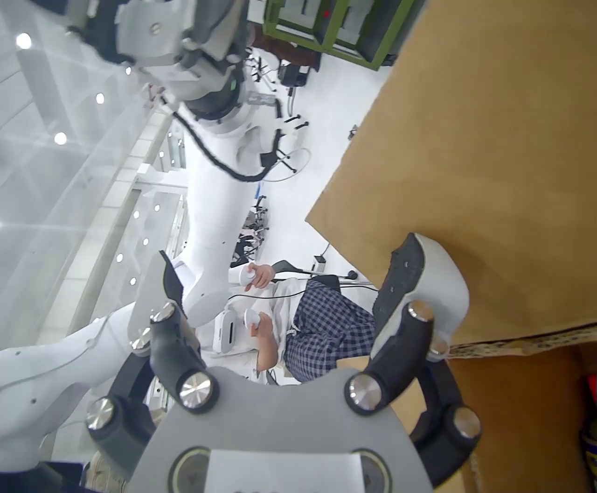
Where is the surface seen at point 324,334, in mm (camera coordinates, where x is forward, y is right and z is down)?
(663, 101, 297)

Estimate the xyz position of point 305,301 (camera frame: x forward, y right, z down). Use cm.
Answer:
(81.2, 5.1, 23.9)

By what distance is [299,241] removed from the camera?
2349 mm

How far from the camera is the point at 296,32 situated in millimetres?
1121

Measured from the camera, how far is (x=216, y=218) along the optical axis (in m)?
0.33

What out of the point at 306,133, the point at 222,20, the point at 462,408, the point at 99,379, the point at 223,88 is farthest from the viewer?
the point at 306,133

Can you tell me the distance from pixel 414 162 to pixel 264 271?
0.82 metres

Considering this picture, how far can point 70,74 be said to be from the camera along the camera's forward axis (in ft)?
11.39

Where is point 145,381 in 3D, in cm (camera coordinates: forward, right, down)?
(7.3, -4.9, 4.9)

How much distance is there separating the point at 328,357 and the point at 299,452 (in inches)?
23.87

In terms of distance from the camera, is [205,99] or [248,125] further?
[248,125]

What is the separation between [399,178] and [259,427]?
0.405 feet

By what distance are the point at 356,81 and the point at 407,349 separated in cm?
191.2

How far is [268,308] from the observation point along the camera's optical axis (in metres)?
0.87

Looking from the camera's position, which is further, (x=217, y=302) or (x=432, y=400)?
(x=217, y=302)

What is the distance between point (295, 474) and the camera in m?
0.04

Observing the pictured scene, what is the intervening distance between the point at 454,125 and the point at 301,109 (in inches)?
112.18

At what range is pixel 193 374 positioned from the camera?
2.31 inches

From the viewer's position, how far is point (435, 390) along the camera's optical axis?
0.07 m

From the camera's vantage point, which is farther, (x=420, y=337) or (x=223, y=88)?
(x=223, y=88)

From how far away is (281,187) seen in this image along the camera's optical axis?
308.7 centimetres

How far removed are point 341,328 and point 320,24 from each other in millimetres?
1375

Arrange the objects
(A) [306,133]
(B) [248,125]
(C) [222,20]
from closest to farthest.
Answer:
(C) [222,20] → (B) [248,125] → (A) [306,133]
